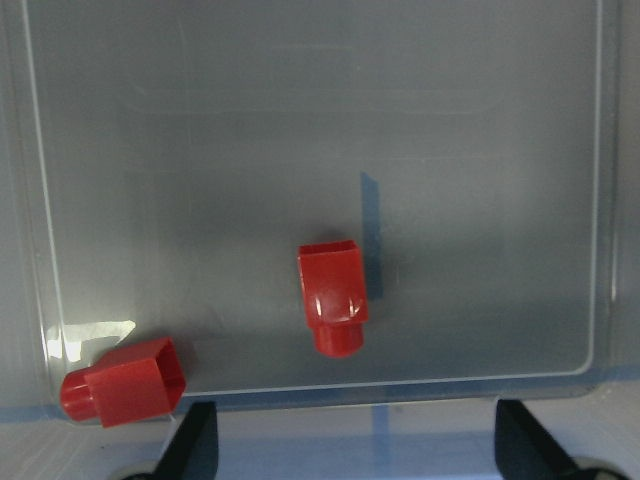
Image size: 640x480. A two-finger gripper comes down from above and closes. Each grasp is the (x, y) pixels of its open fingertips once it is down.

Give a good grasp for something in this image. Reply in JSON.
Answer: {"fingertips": [[284, 300], [381, 288]]}

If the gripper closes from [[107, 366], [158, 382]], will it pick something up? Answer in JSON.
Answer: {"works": false, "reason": "too_narrow"}

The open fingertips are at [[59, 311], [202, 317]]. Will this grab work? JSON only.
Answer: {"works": false, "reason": "slips"}

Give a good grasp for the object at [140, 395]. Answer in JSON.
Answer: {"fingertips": [[66, 352], [199, 395]]}

